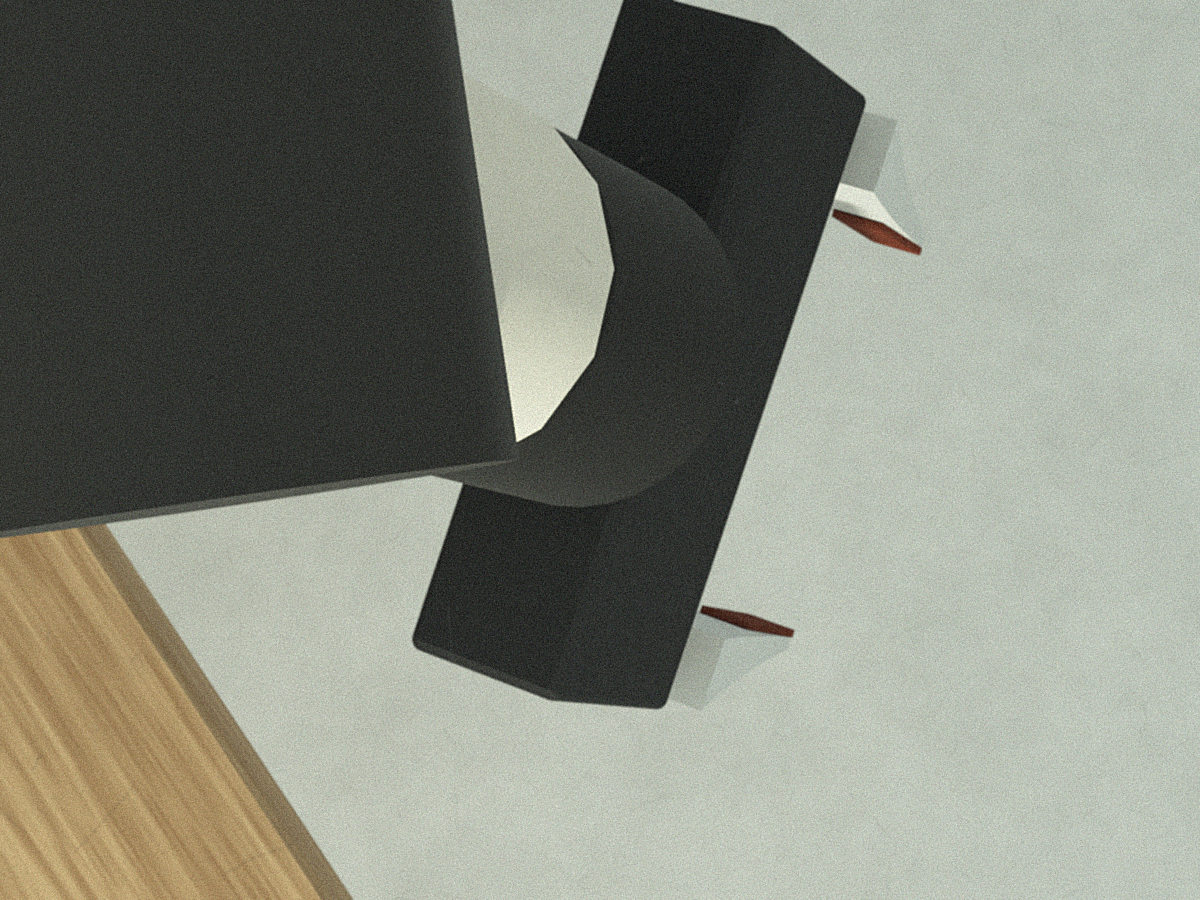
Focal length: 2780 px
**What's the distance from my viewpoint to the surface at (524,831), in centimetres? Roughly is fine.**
About 148 cm

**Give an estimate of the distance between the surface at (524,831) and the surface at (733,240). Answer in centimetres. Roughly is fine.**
About 107 cm

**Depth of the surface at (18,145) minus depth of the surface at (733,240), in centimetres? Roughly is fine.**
About -15 cm

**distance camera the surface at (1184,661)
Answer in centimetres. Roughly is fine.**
About 148 cm

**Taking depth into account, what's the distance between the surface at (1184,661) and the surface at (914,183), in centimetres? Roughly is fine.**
About 29 cm

